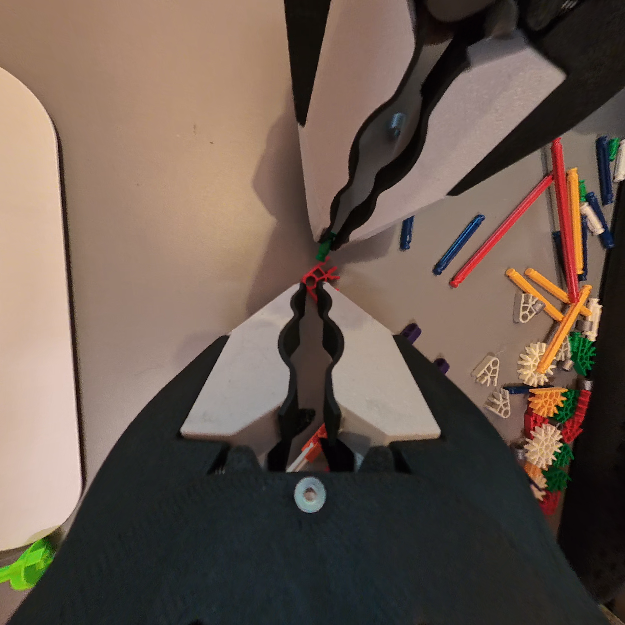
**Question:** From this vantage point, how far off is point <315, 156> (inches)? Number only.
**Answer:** 3.9

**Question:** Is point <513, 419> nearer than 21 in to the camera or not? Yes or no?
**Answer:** yes

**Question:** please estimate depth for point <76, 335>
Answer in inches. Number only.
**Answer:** 5.3

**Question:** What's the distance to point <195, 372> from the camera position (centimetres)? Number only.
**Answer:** 8.0

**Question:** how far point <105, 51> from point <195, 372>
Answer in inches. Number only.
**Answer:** 6.3

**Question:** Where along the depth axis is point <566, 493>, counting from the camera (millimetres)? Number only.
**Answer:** 260

